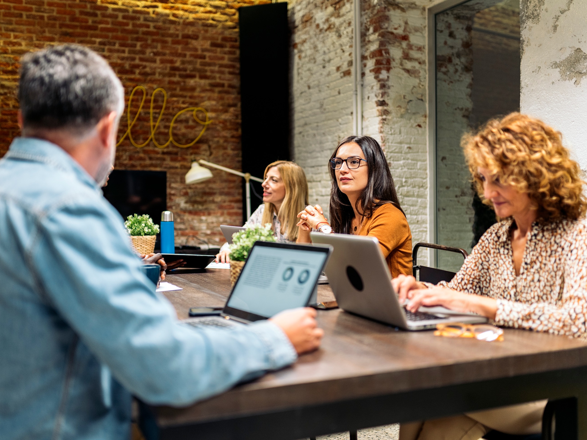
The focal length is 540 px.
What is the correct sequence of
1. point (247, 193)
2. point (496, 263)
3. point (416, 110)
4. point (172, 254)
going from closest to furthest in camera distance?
point (496, 263) < point (172, 254) < point (416, 110) < point (247, 193)

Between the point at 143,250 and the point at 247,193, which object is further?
the point at 247,193

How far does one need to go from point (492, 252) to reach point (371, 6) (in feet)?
11.1

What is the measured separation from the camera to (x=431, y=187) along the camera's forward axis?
457 cm

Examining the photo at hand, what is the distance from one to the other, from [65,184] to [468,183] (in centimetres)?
395

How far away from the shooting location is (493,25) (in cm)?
401

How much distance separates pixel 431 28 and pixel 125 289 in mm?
4334

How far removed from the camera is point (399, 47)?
4431 millimetres

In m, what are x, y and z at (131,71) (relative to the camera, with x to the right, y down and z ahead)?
(-1.67, -1.53, 5.51)

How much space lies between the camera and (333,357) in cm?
104

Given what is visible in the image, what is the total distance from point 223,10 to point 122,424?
18.4 ft

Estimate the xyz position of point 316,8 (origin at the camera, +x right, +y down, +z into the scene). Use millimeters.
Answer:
(225, -2051, 5227)

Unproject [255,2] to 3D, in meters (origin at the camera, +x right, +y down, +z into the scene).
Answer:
(-0.42, -2.39, 5.91)

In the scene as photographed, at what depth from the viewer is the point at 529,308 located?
1.28m

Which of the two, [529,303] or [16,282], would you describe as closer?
[16,282]

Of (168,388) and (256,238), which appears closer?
(168,388)

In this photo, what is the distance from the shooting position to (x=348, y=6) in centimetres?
472

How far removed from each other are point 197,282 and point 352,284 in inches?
35.4

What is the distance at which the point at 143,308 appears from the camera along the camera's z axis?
0.79 m

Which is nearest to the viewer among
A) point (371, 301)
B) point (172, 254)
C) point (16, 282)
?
point (16, 282)

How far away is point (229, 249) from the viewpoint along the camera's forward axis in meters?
1.78

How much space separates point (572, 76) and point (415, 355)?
243 cm

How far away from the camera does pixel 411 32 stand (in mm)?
4464
